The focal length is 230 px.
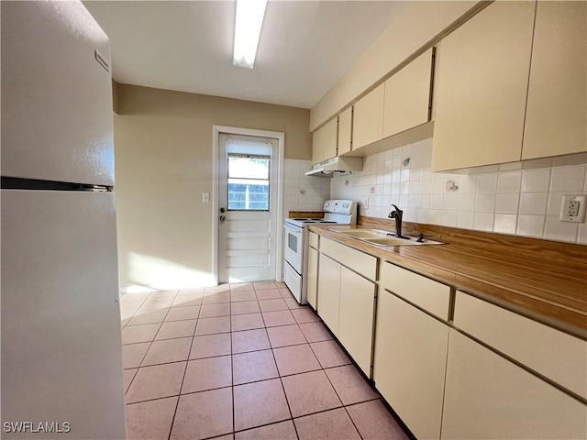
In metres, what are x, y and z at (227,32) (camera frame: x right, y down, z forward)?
(-0.50, -1.44, 1.77)

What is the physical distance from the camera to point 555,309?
0.59 metres

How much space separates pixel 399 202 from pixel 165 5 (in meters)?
2.24

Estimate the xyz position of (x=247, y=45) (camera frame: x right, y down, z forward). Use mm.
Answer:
(-379, -1432, 1890)

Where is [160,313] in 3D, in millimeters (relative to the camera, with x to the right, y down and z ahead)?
(-1343, 944, 2338)

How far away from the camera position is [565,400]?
1.91 ft

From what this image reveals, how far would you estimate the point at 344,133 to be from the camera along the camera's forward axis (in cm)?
236

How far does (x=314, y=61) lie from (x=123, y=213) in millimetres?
2610

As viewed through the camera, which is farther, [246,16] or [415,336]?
[246,16]

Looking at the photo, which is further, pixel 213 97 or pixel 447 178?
pixel 213 97

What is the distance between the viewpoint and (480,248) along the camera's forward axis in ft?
4.42

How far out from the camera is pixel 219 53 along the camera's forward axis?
2.02 meters

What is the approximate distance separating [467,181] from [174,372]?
228 cm

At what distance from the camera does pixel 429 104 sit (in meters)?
1.38

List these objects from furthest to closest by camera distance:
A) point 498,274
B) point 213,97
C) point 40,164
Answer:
point 213,97
point 498,274
point 40,164

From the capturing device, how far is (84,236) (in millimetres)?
655

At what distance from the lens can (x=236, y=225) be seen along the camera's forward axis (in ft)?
10.2

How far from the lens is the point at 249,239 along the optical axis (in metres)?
3.17

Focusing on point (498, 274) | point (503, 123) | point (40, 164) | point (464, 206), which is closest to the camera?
point (40, 164)

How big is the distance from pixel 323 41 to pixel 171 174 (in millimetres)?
2135

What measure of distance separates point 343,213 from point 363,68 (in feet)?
4.72

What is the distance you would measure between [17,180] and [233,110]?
278cm

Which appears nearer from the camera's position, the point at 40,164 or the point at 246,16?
the point at 40,164
